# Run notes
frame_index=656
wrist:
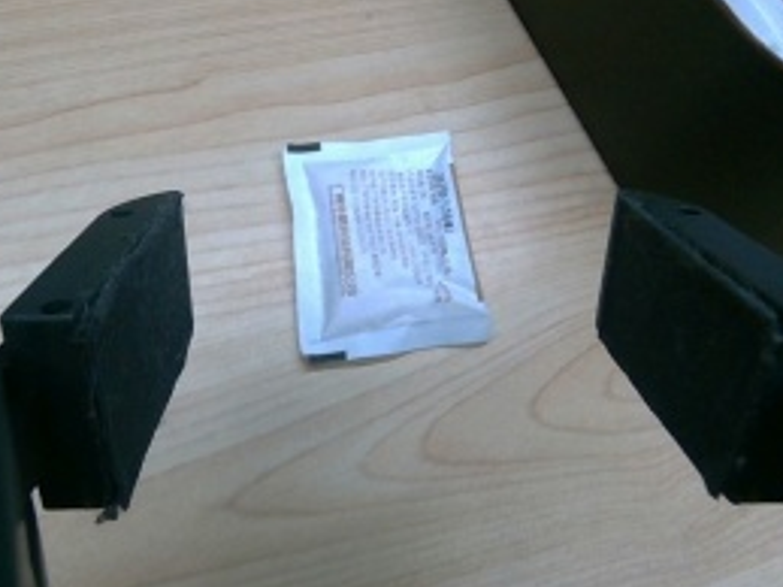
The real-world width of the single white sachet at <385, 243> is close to 2 inches.
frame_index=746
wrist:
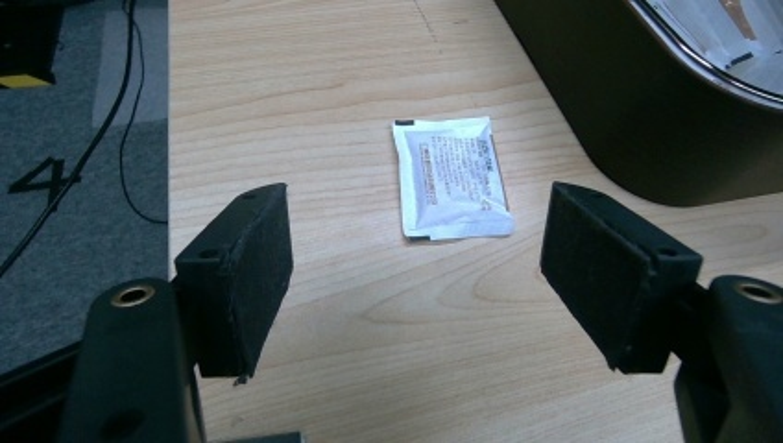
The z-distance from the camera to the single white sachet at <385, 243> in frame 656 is 7 inches.
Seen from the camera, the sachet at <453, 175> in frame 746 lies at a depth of 7 inches.
